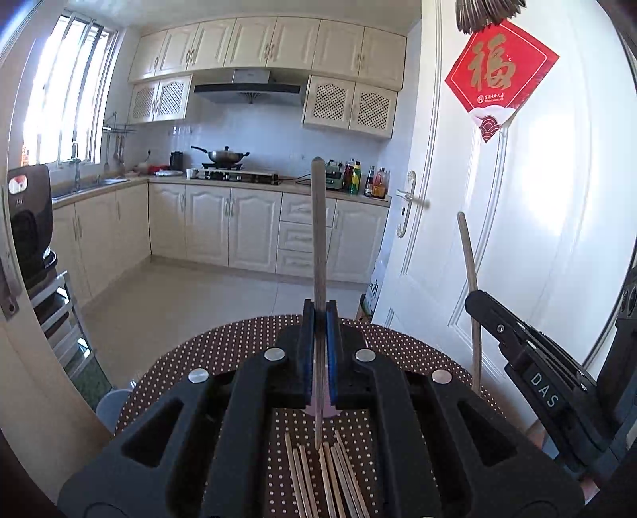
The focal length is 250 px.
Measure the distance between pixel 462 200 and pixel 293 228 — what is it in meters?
1.332

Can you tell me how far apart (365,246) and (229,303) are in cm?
105.6

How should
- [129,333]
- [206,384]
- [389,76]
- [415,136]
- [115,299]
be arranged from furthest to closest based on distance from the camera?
1. [389,76]
2. [115,299]
3. [129,333]
4. [415,136]
5. [206,384]

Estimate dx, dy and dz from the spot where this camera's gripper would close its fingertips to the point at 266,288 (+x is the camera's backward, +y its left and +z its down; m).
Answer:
(-1.646, 0.390, 0.273)

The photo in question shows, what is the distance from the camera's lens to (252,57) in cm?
140.6

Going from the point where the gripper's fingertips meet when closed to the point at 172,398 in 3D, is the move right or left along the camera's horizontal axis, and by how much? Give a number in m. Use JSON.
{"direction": "left", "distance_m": 0.042}

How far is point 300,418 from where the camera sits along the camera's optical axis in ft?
0.829

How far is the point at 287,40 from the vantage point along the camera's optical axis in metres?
1.367

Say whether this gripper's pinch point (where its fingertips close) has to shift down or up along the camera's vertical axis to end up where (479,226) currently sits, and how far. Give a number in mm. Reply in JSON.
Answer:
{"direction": "up", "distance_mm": 82}

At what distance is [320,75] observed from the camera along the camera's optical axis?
5.099 feet

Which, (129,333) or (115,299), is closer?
(129,333)

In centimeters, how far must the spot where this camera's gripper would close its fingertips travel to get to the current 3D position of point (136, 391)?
30.5

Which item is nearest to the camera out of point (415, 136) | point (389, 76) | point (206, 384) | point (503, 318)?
point (206, 384)

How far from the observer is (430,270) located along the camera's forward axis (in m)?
0.668

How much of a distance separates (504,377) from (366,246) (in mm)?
1501

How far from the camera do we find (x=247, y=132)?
1912 mm

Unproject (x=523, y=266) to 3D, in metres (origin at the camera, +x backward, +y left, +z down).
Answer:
(-0.350, -0.391, 0.038)

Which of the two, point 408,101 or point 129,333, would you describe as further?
point 408,101

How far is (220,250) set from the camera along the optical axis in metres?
1.796

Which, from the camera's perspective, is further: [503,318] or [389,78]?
[389,78]

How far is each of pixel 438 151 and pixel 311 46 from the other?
149.6 cm

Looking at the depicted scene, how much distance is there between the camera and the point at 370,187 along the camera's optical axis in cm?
178.4

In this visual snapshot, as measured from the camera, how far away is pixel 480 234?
47.3cm

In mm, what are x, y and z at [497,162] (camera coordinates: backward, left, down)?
(-415, -391, -186)

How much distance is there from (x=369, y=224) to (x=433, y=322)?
3.940 feet

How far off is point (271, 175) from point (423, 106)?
1311 millimetres

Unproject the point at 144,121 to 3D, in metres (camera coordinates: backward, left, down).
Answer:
(-1.576, 1.578, -1.123)
